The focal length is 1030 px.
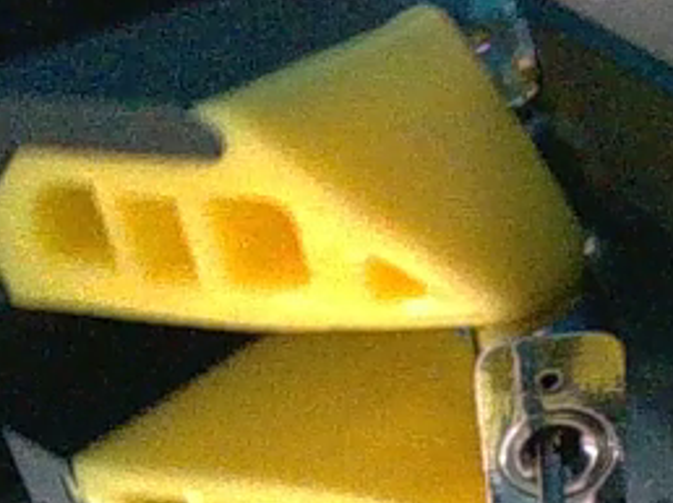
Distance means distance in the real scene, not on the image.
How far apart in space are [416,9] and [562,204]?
0.096 feet

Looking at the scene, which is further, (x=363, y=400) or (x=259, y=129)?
(x=363, y=400)

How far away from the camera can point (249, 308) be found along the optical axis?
0.113 m

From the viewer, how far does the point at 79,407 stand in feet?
0.492

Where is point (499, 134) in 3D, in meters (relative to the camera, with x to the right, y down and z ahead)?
(0.018, -0.013, 0.109)

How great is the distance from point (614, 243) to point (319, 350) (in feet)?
0.160

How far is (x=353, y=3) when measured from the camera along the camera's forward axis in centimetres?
12.4

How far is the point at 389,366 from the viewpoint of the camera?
0.143 metres

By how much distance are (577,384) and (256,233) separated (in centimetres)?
3.7

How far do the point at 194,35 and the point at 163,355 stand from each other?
0.055m

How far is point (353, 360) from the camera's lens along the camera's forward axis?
0.146m

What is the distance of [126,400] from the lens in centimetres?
15.0

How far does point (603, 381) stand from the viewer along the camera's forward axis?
3.89 inches

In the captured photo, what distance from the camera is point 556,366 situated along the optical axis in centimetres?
9.9

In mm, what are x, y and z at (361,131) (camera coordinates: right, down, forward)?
(3, -12, 104)

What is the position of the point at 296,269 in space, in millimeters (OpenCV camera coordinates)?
(-4, 2, 111)

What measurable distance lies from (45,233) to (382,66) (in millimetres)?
42

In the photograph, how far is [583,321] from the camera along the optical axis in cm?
10.4

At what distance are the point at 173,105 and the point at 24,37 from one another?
5.3 cm
